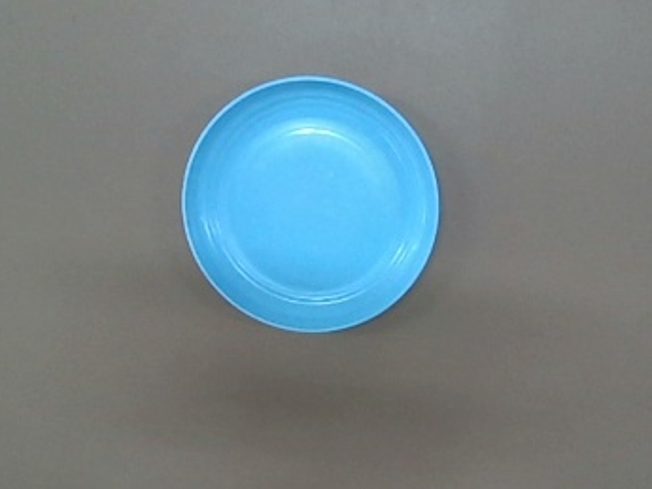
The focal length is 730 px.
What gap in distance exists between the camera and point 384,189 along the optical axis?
577 millimetres

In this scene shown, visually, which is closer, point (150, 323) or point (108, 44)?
point (108, 44)

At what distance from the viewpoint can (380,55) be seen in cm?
56.6

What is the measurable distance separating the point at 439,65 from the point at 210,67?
17.5cm

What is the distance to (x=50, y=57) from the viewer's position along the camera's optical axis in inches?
22.92

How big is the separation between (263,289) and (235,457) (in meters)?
0.16

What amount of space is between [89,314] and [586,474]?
17.59 inches

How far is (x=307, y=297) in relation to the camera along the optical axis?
0.59m

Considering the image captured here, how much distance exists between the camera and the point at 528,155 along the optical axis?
0.57 metres

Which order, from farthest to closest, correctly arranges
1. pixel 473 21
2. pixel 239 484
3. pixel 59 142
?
1. pixel 239 484
2. pixel 59 142
3. pixel 473 21

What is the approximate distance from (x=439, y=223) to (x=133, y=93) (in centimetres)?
26.1

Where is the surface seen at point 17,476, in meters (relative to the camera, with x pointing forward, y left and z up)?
(0.649, 0.273, -0.207)

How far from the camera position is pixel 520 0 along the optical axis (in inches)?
21.76

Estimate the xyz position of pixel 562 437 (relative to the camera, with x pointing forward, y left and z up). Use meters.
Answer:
(0.611, -0.203, -0.165)

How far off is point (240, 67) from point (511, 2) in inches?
8.26

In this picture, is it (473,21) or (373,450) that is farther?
(373,450)

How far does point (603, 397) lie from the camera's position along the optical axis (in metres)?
0.60

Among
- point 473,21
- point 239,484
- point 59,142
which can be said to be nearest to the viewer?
point 473,21

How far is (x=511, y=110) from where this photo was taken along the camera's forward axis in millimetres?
567

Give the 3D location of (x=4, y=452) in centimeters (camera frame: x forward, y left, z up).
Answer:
(64.5, 28.3, -18.4)

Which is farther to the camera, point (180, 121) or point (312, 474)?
point (312, 474)

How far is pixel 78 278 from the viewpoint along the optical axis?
2.010 feet

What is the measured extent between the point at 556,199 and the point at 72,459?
1.539ft
